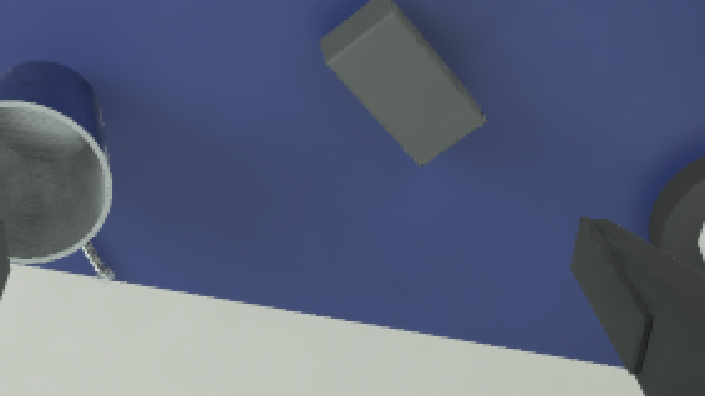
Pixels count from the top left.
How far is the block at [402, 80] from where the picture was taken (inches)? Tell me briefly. 18.7in or so.
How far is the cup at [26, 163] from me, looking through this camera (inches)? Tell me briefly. Somewhere near 19.6in.
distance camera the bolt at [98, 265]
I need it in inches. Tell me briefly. Close to 21.2in.
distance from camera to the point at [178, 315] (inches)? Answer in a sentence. The point at [178, 315] sits about 52.8in away.
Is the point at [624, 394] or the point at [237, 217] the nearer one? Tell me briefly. The point at [237, 217], by the look of it.
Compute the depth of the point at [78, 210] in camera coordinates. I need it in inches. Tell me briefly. Around 18.3in.
